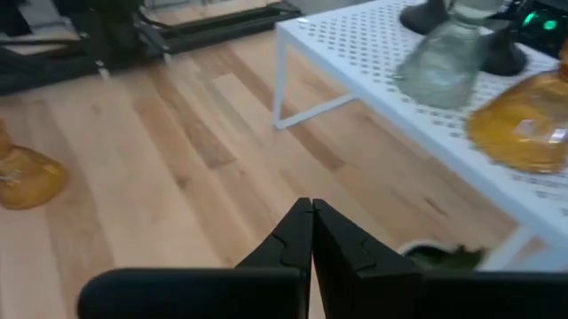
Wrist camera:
**Depth estimate for the point at 16,260, please.
A. 10.8 inches
B. 6.5 inches
C. 18.1 inches**
A

**Find the depth of the point at 295,84.
A. 34.9 inches
B. 19.8 inches
C. 61.6 inches**
B

**Using depth, how far is the point at 419,182 from the point at 441,157?
A. 3.4 inches
B. 7.3 inches**
B

**Is the point at 441,157 further back in the scene than the point at 208,198?
A. No
B. Yes**
A

